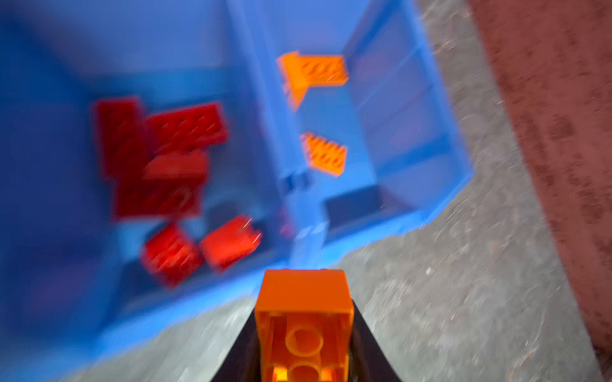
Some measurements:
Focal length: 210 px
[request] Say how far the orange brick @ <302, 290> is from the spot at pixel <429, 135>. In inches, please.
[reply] I get 7.5 inches.
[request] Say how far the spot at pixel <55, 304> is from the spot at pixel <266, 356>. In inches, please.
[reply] I get 5.3 inches.
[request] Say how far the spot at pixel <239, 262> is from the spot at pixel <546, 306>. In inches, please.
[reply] I get 18.7 inches.
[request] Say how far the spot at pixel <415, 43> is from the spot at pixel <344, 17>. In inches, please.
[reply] I get 3.4 inches.
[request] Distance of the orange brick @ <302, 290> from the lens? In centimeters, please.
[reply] Close to 7.3 centimeters.
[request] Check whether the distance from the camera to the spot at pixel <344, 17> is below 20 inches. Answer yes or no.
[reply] yes
